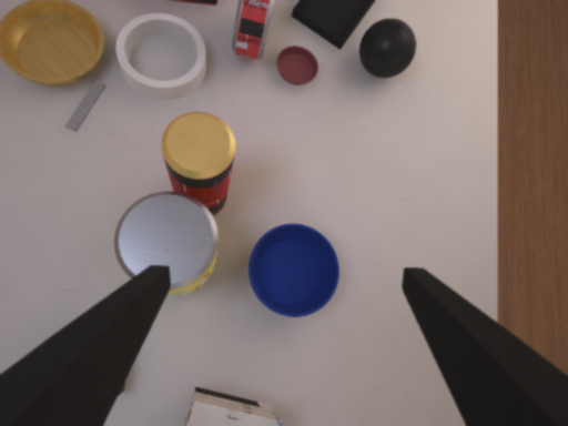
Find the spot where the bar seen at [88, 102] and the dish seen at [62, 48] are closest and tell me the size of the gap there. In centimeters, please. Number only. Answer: 0.7
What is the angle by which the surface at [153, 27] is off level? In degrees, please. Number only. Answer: 90
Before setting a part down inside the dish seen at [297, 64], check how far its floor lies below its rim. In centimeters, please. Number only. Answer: 0.8
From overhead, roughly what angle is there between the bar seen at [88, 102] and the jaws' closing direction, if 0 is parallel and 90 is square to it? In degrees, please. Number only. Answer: 69
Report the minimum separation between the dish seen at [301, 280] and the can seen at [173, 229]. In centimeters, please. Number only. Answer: 3.1
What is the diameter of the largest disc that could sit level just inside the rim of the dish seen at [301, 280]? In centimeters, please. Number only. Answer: 8.5
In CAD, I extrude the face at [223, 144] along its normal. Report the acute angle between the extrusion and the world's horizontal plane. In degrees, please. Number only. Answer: 90
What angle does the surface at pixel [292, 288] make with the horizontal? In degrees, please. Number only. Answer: 0
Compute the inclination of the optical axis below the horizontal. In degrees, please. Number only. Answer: 72
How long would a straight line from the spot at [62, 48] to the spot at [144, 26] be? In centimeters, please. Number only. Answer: 9.0
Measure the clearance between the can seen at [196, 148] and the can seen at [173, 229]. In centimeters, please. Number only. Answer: 0.6
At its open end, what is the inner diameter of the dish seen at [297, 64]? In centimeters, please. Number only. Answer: 4.7
